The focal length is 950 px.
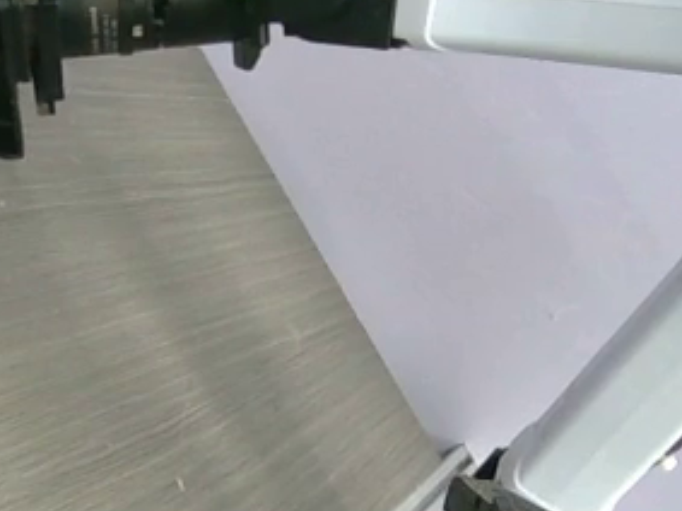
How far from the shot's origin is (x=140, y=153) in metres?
0.699

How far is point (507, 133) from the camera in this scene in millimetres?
840

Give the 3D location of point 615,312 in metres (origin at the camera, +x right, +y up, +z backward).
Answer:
(0.224, -0.049, -0.825)

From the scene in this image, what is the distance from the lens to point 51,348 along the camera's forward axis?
19.73 inches

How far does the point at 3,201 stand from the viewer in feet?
1.762

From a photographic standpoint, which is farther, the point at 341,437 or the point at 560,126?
the point at 560,126

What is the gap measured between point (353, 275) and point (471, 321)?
115 millimetres

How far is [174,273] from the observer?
2.124 ft

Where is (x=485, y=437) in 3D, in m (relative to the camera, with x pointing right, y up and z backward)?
(0.130, -0.166, -0.878)

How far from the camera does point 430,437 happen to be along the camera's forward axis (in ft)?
2.923

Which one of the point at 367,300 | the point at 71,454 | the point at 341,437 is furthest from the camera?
the point at 367,300

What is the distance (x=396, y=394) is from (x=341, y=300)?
9.6 centimetres

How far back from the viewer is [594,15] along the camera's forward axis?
17.36 inches

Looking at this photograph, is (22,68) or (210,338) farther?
(210,338)

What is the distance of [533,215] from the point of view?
84.0 cm

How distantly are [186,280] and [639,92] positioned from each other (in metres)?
0.393

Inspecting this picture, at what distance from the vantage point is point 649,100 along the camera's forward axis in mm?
802

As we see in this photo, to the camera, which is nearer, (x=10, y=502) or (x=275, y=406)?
(x=10, y=502)

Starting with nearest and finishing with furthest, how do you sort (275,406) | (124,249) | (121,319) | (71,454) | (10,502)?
1. (10,502)
2. (71,454)
3. (121,319)
4. (124,249)
5. (275,406)

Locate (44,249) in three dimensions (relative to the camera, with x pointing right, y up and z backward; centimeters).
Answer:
(-17.3, 0.5, -54.3)

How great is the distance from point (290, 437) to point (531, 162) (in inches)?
13.00

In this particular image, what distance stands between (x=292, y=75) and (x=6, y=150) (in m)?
0.446

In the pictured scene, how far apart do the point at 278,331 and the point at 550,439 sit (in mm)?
271
